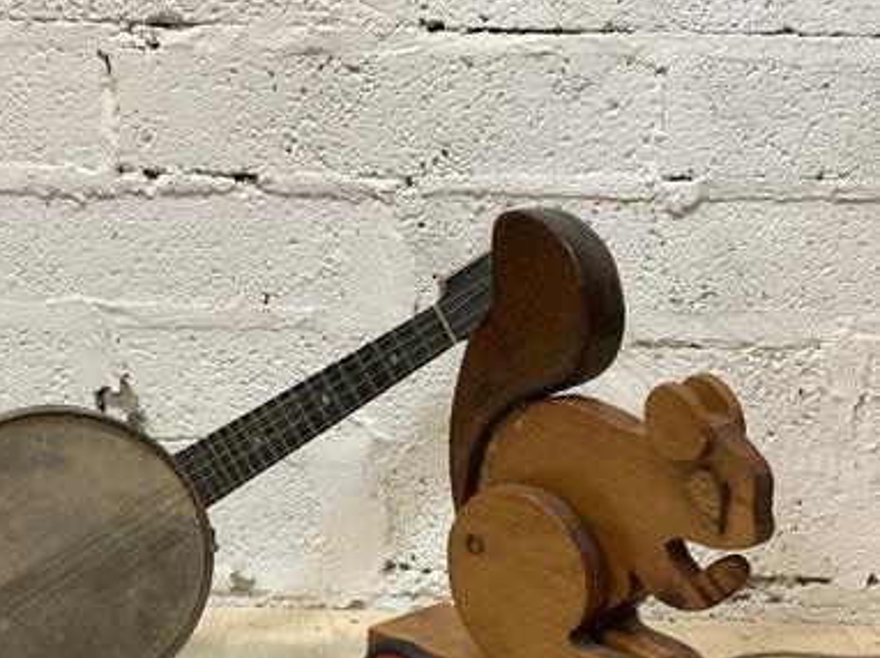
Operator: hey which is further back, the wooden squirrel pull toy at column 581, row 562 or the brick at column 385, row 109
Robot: the brick
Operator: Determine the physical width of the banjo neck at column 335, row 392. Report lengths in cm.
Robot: around 3.6 centimetres
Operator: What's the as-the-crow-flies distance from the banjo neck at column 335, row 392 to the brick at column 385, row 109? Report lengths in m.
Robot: around 0.269 metres
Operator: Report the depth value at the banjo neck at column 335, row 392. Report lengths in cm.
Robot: around 134.9 centimetres
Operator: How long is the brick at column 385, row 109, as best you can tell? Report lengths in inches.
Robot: around 15.9 inches
